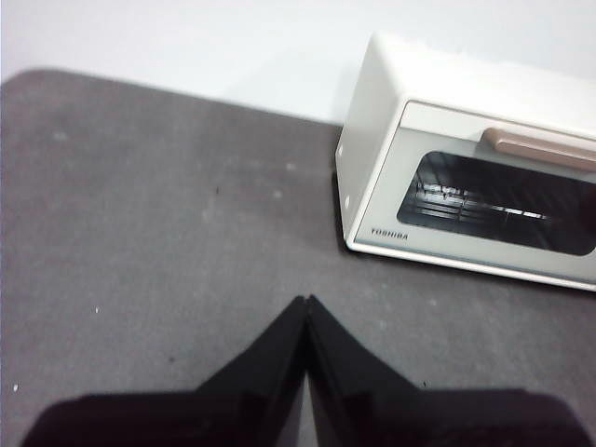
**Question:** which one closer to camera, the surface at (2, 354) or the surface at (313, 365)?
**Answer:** the surface at (313, 365)

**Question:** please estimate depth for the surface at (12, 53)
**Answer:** 656 millimeters

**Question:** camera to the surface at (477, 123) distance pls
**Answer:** 360 millimeters

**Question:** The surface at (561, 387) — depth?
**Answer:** 406 millimeters

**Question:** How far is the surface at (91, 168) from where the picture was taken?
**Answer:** 502 millimeters

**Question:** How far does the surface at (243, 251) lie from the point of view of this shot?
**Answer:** 452 millimeters

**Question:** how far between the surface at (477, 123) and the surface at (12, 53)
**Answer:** 693 millimeters

